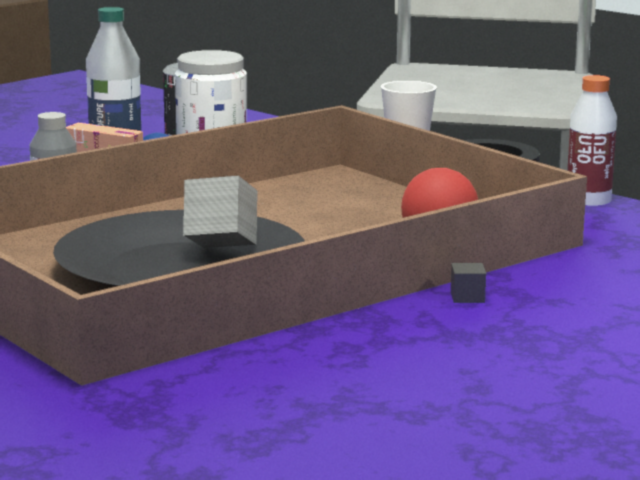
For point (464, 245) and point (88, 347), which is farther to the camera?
point (464, 245)

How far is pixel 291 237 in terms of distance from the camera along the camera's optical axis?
5.131 feet

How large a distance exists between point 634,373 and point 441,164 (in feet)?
1.703

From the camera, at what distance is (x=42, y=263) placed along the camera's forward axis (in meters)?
1.547

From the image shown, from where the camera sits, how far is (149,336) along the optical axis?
1.297 metres

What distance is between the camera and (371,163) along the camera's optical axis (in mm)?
1860

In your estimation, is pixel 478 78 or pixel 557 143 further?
pixel 557 143

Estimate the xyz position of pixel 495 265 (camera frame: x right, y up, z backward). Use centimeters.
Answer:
(17.5, -2.5, -154.4)

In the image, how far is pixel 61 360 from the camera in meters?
1.286

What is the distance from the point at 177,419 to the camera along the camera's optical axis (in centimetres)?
120.5

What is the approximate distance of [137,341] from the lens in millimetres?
1290

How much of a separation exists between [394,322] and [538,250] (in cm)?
24.1

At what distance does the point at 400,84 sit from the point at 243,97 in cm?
23.7

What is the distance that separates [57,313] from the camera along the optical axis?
127.6cm

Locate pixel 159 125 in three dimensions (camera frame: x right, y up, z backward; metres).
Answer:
(-0.218, 0.155, -2.104)

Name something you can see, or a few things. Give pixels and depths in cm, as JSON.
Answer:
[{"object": "bottle", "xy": [593, 139], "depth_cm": 173.6}]

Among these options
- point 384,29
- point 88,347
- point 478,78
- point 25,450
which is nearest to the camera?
point 25,450

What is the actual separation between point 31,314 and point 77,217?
1.264ft
